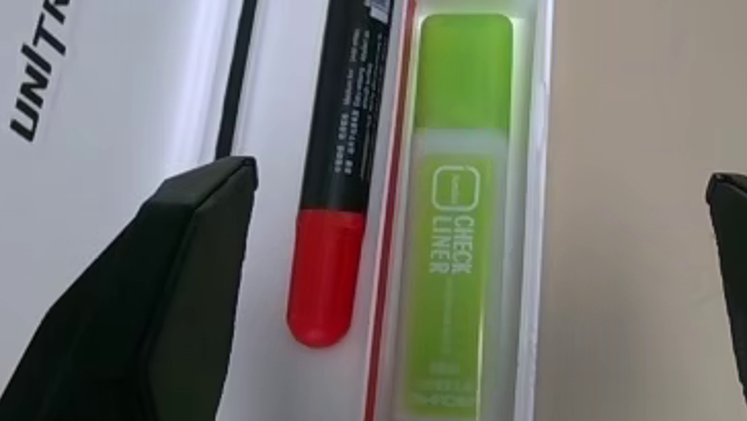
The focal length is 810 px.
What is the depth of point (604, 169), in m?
0.213
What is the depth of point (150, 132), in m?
0.207
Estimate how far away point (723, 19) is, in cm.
22.1
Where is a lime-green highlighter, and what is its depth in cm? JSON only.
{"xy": [452, 228], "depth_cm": 19.9}
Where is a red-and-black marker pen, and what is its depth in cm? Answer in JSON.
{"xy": [341, 126], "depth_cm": 20.9}
